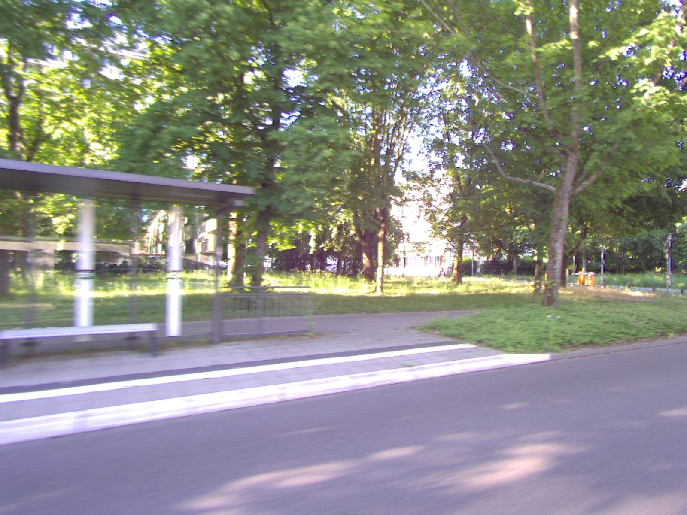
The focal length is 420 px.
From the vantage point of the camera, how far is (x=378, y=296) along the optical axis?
16.7 m

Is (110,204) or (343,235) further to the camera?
(343,235)

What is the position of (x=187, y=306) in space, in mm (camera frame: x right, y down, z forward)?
(-4169, 1255, 11402)

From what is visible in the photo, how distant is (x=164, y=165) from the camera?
31.9 ft

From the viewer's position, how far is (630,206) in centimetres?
2157

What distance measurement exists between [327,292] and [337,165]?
737 cm

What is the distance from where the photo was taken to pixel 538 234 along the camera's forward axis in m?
14.6

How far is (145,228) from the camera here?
40.0 ft

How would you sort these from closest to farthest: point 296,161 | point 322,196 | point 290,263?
point 296,161 < point 322,196 < point 290,263

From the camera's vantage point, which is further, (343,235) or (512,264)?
(512,264)

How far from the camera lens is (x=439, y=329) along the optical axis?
877 cm

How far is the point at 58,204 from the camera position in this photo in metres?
18.4

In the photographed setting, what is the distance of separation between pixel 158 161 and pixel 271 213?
3.12 metres

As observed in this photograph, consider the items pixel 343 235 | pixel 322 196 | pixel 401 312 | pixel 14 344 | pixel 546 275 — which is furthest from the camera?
pixel 343 235

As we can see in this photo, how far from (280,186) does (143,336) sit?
540 centimetres

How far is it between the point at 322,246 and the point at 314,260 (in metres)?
10.8

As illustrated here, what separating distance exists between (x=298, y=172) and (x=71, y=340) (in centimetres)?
515

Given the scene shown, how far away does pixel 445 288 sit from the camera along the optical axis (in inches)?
812

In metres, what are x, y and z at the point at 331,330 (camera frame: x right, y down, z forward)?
(-0.24, 1.43, 8.58)

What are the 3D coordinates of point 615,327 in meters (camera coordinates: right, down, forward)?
(5.81, 1.44, 8.89)

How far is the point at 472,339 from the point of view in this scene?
791 centimetres

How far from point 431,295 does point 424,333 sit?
816 centimetres

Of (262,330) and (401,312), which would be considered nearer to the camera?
(262,330)
